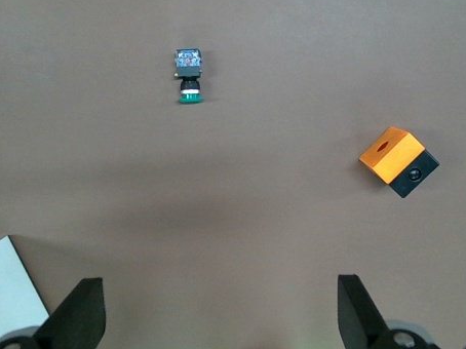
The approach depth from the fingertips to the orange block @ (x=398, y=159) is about 15.2 in.
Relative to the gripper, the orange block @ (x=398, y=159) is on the right.
